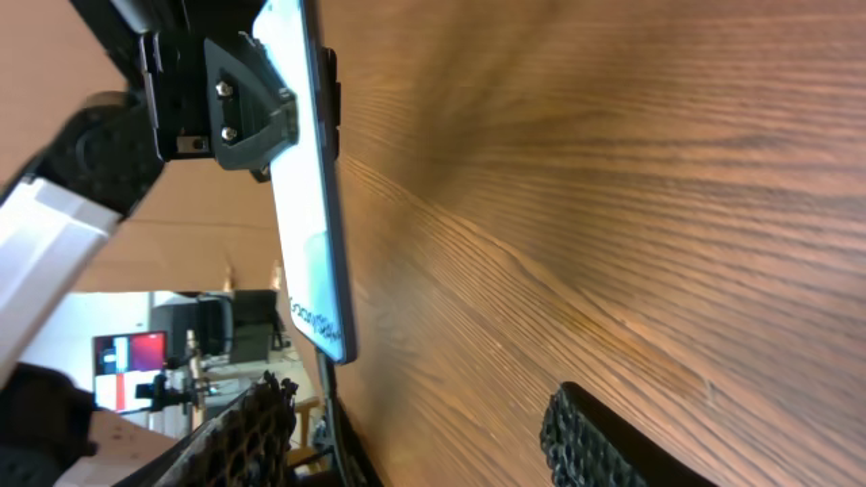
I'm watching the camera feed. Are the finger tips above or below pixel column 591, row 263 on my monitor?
below

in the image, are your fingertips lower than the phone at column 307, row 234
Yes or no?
yes

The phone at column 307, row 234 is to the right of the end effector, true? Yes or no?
no

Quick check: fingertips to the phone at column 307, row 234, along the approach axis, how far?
10.1 centimetres

